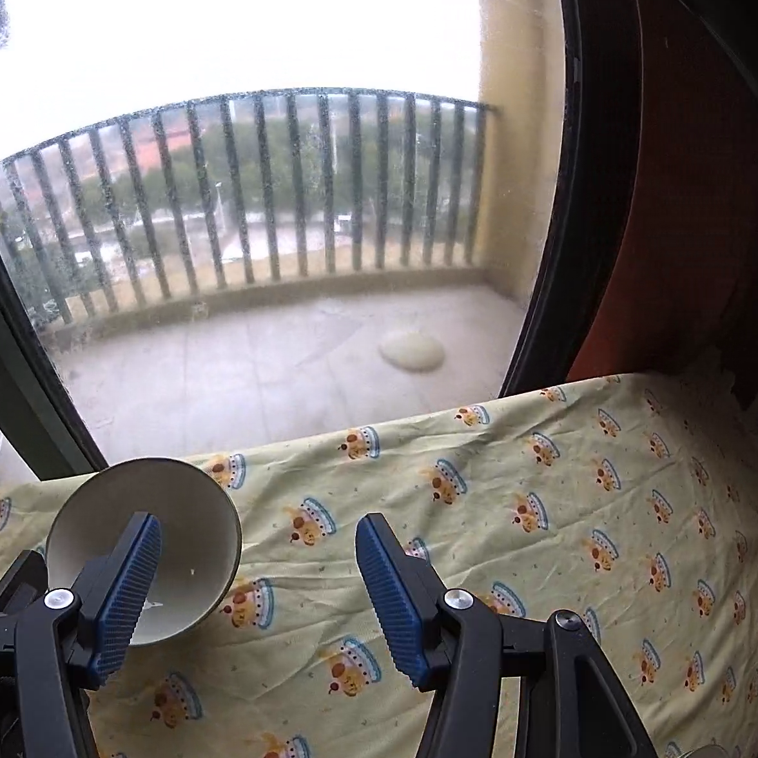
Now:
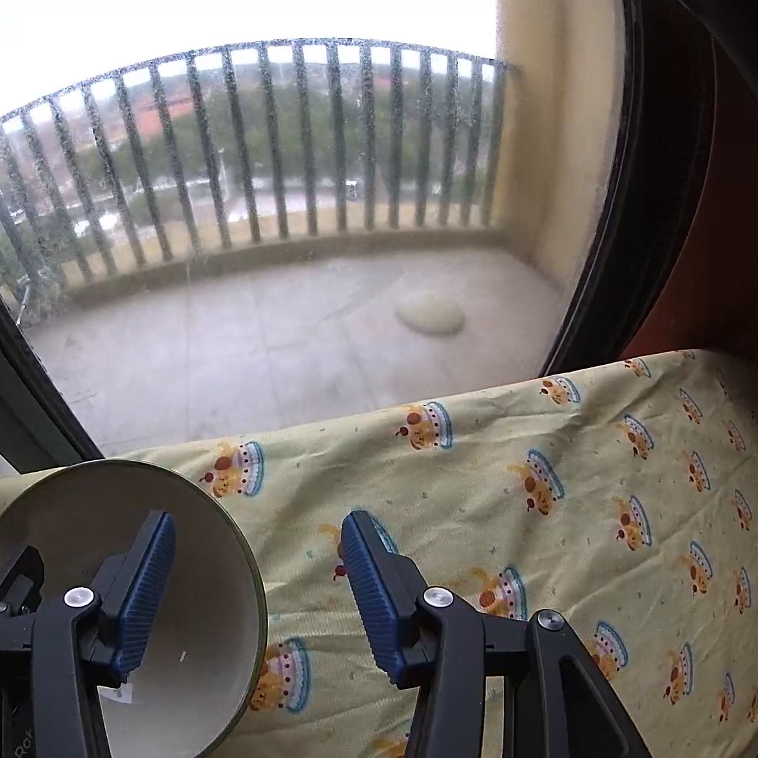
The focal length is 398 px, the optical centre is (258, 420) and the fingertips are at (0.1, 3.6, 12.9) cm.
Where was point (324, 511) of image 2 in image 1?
[286, 498]
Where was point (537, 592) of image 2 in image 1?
[439, 556]
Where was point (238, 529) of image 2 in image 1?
[234, 508]
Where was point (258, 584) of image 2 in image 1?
[239, 546]
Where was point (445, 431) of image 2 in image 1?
[374, 446]
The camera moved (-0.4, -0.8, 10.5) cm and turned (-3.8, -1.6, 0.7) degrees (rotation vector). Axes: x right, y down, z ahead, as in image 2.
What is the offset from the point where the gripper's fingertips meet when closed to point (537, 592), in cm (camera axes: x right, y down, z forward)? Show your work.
Same point in image 1: (439, 556)
Lens distortion: too large to triangulate
Depth ~ 15.4 cm
Right of the camera ~ 14.5 cm
Down from the camera ~ 8.9 cm
From the fingertips = (right, down, depth) - fingertips = (14.5, 8.9, 15.4) - (0.1, 3.6, 12.9) = (14.4, 5.3, 2.5) cm
Between the fingers? no
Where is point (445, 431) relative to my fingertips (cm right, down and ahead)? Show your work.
Same point in image 1: (374, 446)
Lens distortion: too large to triangulate
Depth ~ 22.1 cm
Right of the camera ~ 11.3 cm
Down from the camera ~ 0.7 cm
From the fingertips = (right, down, depth) - fingertips = (11.3, 0.7, 22.1) - (0.1, 3.6, 12.9) = (11.2, -2.9, 9.2) cm
Between the fingers? no
